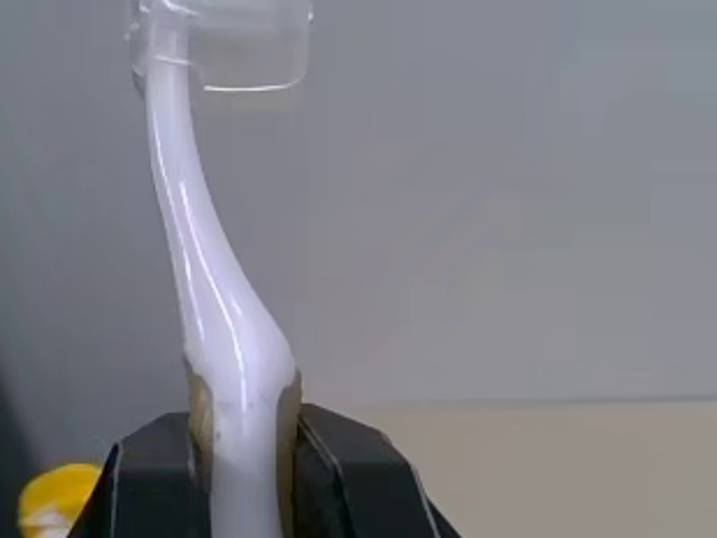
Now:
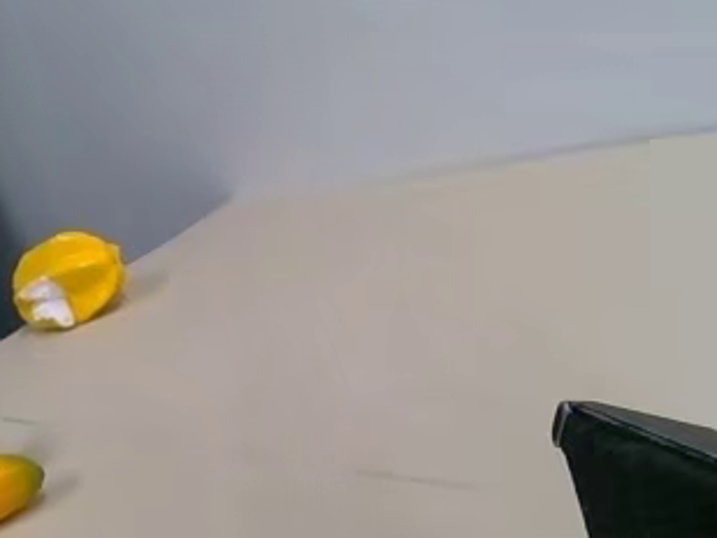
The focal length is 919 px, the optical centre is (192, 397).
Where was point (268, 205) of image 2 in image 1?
hidden
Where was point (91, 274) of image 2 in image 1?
hidden
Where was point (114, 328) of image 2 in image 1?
out of view
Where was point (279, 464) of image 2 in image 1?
out of view
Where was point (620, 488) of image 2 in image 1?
on the gripper
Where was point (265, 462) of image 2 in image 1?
out of view
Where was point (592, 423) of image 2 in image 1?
on the gripper
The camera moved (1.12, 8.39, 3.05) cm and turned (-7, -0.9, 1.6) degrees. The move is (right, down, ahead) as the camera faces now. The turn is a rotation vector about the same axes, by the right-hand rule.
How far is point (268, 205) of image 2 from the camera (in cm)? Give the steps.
Same point in image 1: hidden, so can't triangulate
Estimated depth ≈ 84.2 cm
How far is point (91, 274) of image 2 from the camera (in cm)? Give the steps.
Same point in image 1: hidden, so can't triangulate
Estimated depth ≈ 68.8 cm
